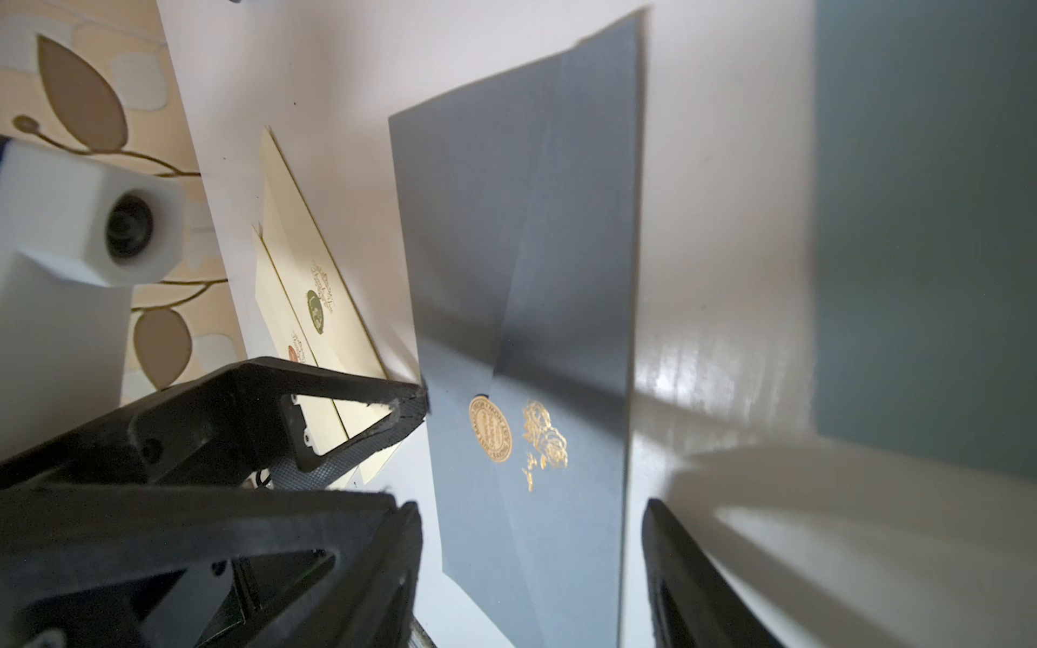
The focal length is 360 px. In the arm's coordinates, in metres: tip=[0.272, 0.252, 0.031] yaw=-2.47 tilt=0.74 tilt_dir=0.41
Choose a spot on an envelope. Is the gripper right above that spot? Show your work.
Envelope: at (516, 154)
Going straight down, the gripper lands at: (585, 471)
Gap right in the picture ≈ -0.026 m
Gap up in the picture ≈ 0.088 m
Picture right, in the arm's axes = (cos(yaw), sin(yaw)) = (cos(-2.47), sin(-2.47)) = (-0.783, -0.622)
Picture up, in the arm's axes = (-sin(yaw), cos(yaw)) = (0.622, -0.783)
Move = gap right × picture right + gap up × picture up = -0.026 × (-0.783, -0.622) + 0.088 × (0.622, -0.783) = (0.075, -0.053) m
Target = tip + move = (0.272, 0.252) + (0.075, -0.053) = (0.347, 0.199) m
Distance to move = √(0.075² + (-0.053)²) = 0.092 m
Lined up (within 0.02 m)? 0.092 ≥ 0.02, so no
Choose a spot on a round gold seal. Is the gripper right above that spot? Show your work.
Round gold seal: at (491, 428)
Going straight down, the gripper lands at: (585, 471)
Gap right in the picture ≈ -0.044 m
Gap up in the picture ≈ -0.004 m
Picture right, in the arm's axes = (cos(yaw), sin(yaw)) = (cos(-2.47), sin(-2.47)) = (-0.783, -0.622)
Picture up, in the arm's axes = (-sin(yaw), cos(yaw)) = (0.622, -0.783)
Move = gap right × picture right + gap up × picture up = -0.044 × (-0.783, -0.622) + (-0.004) × (0.622, -0.783) = (0.032, 0.030) m
Target = tip + move = (0.272, 0.252) + (0.032, 0.030) = (0.304, 0.282) m
Distance to move = √(0.032² + 0.030²) = 0.044 m
Lined up (within 0.02 m)? 0.044 ≥ 0.02, so no
